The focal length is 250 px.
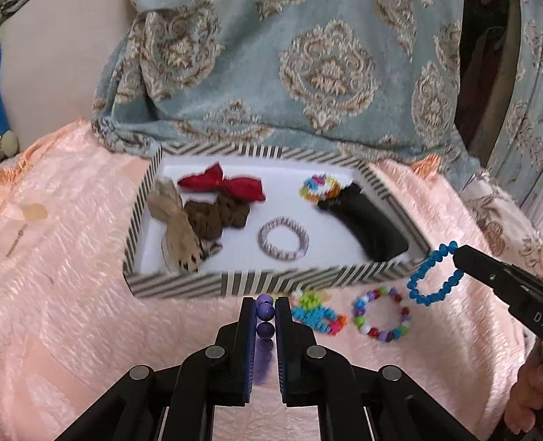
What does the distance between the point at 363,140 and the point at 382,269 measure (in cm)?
35.4

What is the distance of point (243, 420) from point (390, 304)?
0.18 meters

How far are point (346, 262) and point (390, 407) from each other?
0.21 m

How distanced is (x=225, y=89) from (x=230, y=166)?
18.3 centimetres

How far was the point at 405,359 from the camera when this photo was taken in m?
0.17

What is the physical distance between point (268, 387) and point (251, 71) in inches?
19.00

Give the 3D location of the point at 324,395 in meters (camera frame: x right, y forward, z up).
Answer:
(0.016, 0.058, -0.052)

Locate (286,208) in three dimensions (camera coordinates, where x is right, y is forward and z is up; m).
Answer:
(0.019, 0.308, 0.015)

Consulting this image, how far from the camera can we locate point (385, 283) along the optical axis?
0.24 m

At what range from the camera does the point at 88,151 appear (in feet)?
1.14

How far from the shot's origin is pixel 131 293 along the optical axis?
18.0 centimetres

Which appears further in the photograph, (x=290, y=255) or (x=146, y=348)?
(x=290, y=255)

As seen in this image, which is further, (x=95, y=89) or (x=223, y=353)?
(x=95, y=89)

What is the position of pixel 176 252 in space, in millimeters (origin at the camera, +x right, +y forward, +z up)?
(-77, 187, -25)

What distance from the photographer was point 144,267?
0.20 metres

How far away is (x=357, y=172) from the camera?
40.8 centimetres

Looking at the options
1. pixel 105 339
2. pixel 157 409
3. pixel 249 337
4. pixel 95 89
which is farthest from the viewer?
pixel 95 89

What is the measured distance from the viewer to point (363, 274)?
219mm

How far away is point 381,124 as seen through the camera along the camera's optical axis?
1.540ft

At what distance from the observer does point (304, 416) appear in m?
0.13

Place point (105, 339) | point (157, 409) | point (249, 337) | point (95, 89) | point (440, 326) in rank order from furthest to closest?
point (95, 89) > point (440, 326) > point (105, 339) > point (249, 337) > point (157, 409)

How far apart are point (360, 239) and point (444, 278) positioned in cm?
13.8
